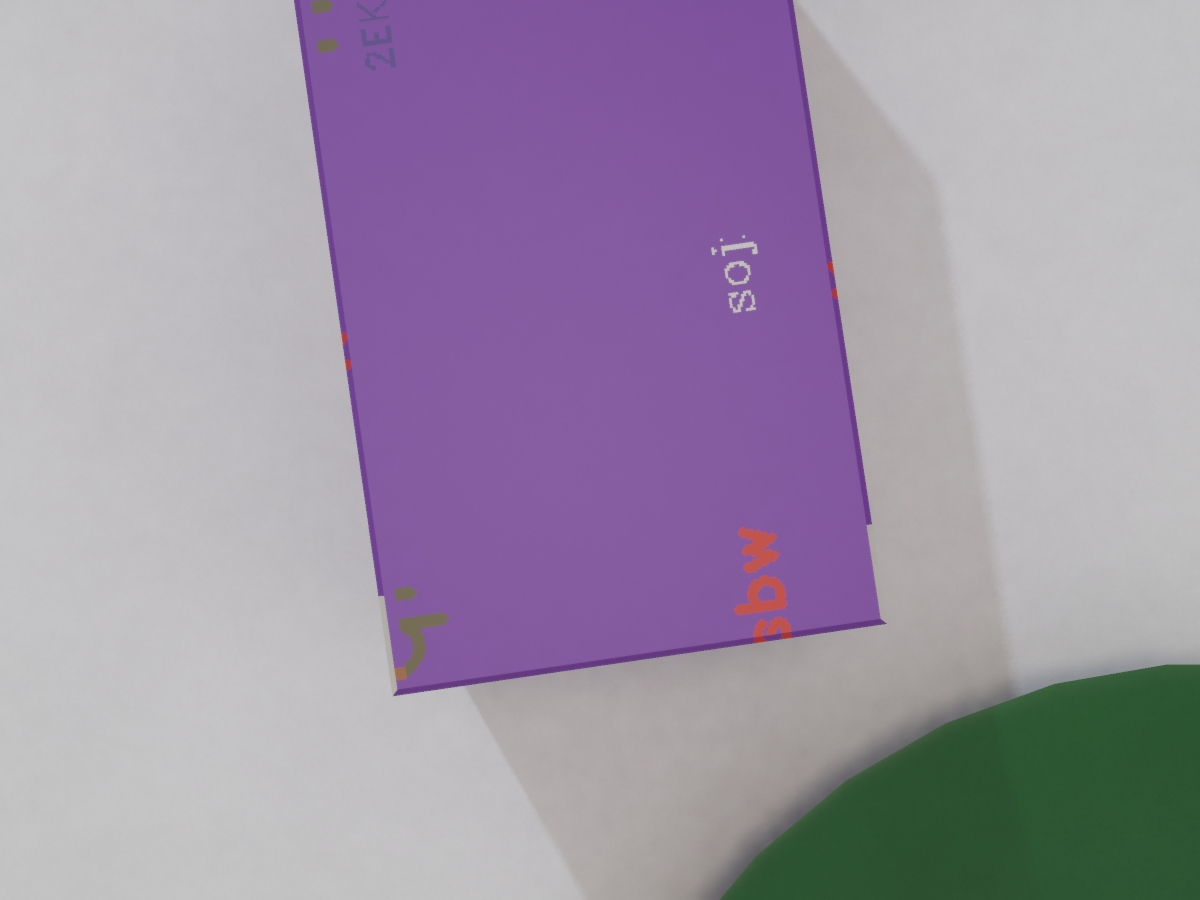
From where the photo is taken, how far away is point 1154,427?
320mm

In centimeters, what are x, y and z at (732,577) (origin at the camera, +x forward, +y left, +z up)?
(23.9, -1.6, -1.6)

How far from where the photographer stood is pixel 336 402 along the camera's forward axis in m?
0.320

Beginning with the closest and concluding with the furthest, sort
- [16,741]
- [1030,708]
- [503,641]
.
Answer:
[503,641], [1030,708], [16,741]

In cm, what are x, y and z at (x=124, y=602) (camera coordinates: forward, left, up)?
(31.9, 7.8, -2.5)

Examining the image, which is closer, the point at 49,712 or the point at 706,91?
the point at 706,91

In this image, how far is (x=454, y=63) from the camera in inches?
9.49

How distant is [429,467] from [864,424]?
0.104m

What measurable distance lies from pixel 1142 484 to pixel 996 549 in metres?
0.026

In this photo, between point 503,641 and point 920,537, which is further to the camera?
point 920,537

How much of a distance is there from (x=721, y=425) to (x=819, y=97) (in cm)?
10.2

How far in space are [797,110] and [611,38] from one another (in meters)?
0.025

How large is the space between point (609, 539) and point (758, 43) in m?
0.064

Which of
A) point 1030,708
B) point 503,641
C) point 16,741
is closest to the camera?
point 503,641

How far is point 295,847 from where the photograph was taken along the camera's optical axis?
31.8cm

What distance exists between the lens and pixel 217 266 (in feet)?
1.054

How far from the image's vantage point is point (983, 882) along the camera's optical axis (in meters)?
0.307

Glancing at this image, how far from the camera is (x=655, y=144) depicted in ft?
0.789

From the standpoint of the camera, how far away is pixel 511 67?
24.1 centimetres

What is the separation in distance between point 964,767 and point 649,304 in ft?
0.337

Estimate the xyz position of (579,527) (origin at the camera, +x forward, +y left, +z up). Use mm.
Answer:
(239, 3, -10)

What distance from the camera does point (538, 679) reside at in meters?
0.319
